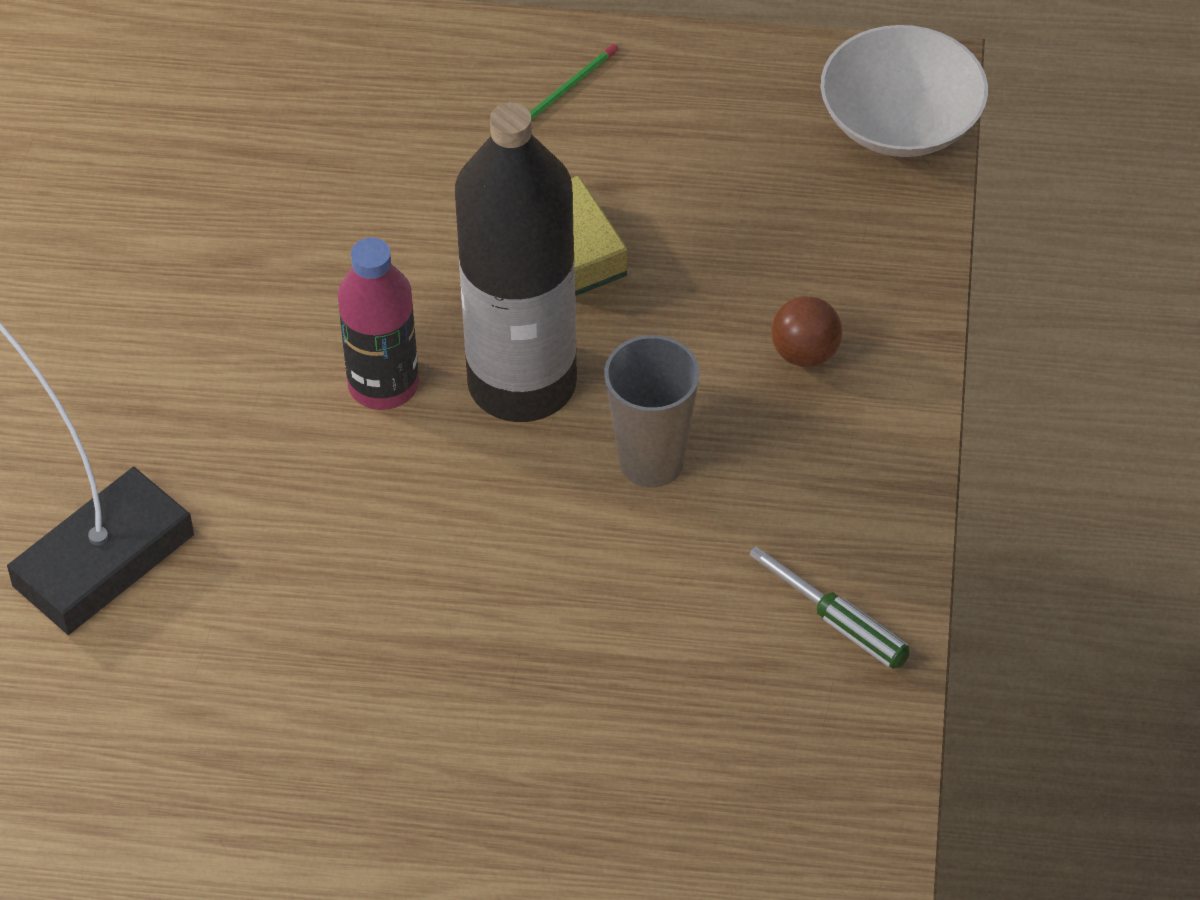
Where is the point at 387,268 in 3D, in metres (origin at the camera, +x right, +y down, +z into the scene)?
(-0.162, -0.138, 2.604)

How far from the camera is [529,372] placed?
104.54 inches

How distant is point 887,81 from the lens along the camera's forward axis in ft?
9.542

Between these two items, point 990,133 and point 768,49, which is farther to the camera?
point 990,133

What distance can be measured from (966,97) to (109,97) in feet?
2.391

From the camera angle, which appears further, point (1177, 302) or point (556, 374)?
point (1177, 302)

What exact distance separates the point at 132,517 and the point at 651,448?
0.401 m

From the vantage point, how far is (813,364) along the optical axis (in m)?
2.713

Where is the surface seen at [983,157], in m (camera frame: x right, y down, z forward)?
(0.461, -0.352, 4.103)

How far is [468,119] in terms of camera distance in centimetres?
289.6

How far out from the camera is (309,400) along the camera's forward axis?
107.12 inches

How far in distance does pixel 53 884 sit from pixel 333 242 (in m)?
0.625

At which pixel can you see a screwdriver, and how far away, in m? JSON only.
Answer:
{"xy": [843, 616], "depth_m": 2.570}

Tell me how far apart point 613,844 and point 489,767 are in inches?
4.42

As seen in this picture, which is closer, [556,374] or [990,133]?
[556,374]

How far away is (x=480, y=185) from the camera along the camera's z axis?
8.244 ft

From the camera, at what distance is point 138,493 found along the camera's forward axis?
2.628 m

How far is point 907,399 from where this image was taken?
271.6 cm
